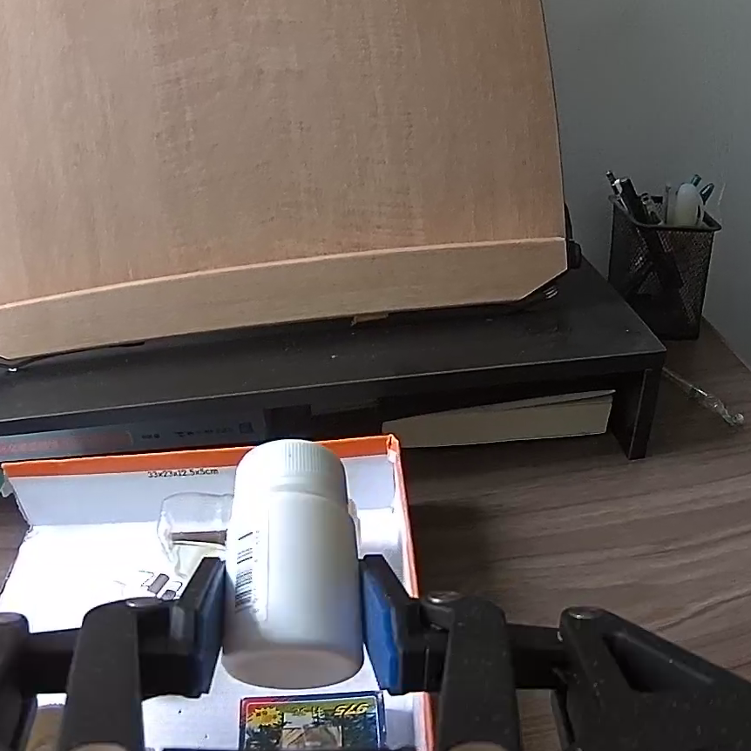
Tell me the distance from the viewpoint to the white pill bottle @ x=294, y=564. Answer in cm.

About 13cm from the camera.

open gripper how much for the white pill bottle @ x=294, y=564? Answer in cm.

3cm, roughly.

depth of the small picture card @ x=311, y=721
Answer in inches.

Its depth is about 9in.

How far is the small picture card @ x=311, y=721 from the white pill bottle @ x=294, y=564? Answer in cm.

They're about 14cm apart.

